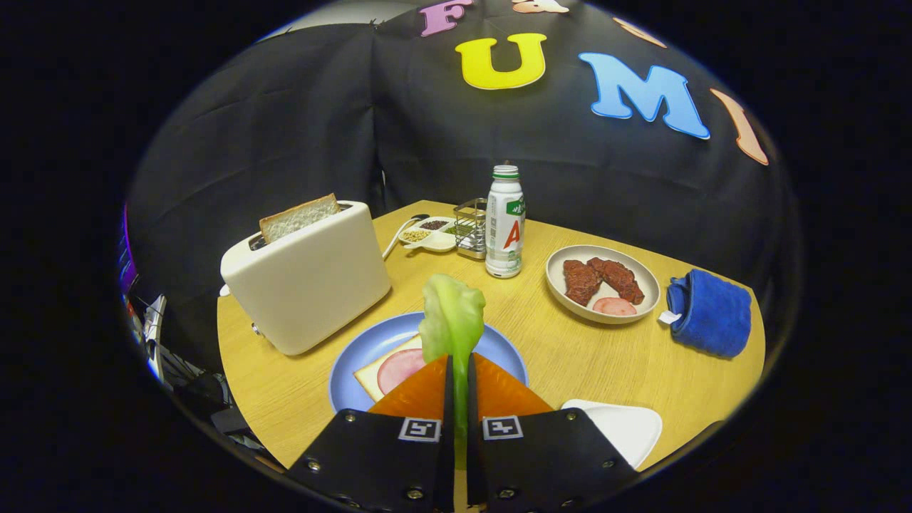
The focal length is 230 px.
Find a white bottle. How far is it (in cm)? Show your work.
Pixel: (504, 226)
Endpoints: (485, 220), (524, 222)
Apparent size = √((524 - 485)² + (222 - 220)²) = 39 px
True size ≈ 5.9 cm
Distance = focal length × true size / apparent size = 230 × 5.9 / 39 = 34.8 cm
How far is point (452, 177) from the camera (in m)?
0.731
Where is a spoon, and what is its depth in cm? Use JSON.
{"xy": [395, 239], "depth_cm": 53.0}
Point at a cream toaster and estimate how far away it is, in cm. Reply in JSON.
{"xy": [310, 281], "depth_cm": 24.5}
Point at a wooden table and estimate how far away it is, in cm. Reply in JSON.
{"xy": [570, 356], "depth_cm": 24.6}
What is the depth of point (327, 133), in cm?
65.9
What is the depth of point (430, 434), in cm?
5.8
